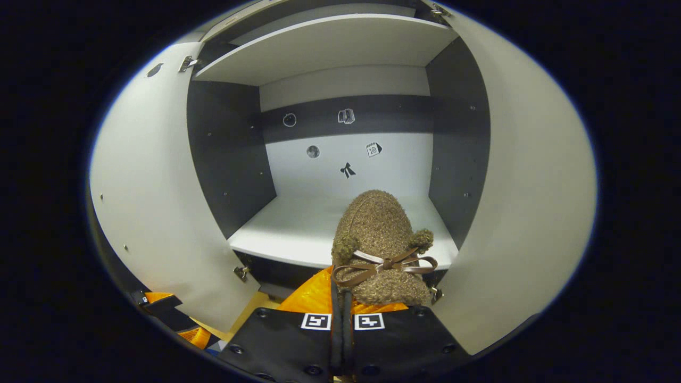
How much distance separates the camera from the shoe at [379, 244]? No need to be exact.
Around 5 in.
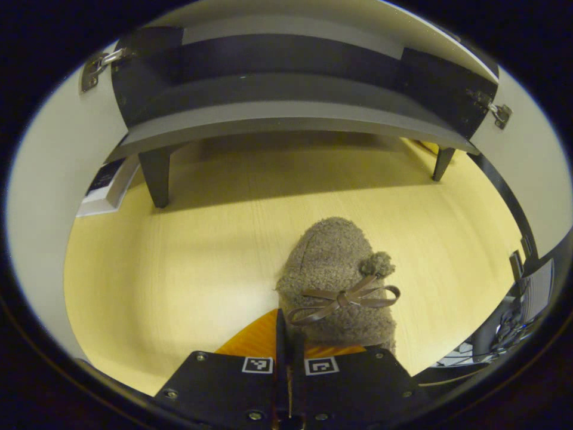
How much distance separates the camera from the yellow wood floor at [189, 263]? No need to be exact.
Around 7 in.
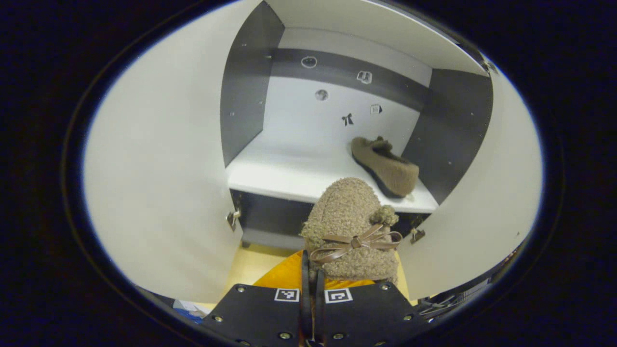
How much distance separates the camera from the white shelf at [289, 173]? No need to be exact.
Around 13 in.
